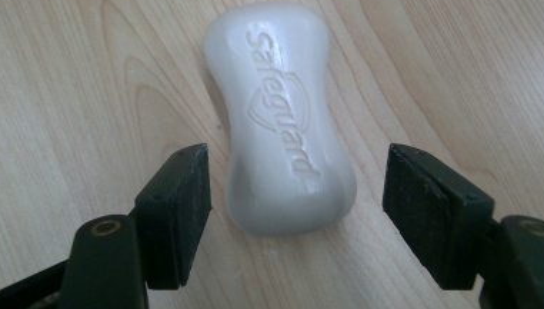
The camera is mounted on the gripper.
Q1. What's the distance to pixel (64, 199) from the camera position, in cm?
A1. Roughly 13.5 centimeters.

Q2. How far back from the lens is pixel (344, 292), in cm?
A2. Roughly 13.5 centimeters.

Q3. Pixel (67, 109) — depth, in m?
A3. Maybe 0.139 meters.

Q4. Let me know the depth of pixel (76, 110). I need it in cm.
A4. It's roughly 13.9 centimeters from the lens.

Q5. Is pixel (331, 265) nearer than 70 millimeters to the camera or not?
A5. No

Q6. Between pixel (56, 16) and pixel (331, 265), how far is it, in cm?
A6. Close to 17.0 centimeters.

